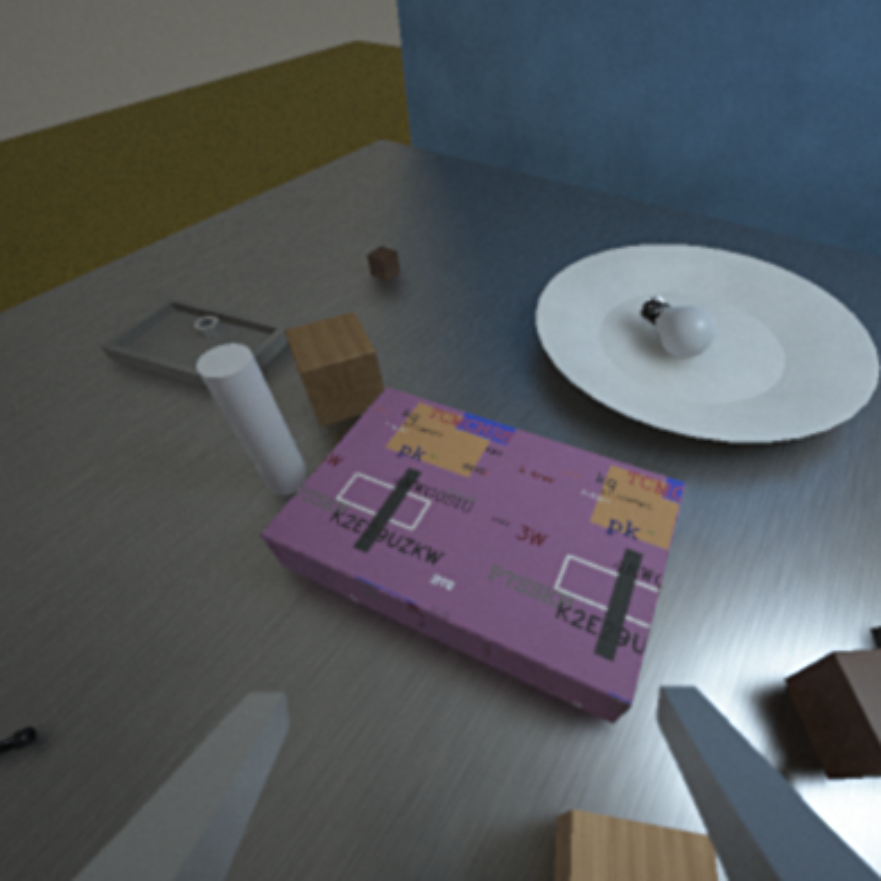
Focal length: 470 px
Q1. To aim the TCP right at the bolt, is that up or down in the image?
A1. Down

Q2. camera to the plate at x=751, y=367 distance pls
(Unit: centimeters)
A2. 32.6 centimetres

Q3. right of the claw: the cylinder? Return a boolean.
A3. False

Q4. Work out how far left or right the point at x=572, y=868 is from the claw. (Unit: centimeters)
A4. Right by 2.8 centimetres

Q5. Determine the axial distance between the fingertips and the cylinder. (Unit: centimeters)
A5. 13.3 centimetres

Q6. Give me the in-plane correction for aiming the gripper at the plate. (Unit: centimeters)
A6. Right by 19.3 centimetres and up by 6.0 centimetres

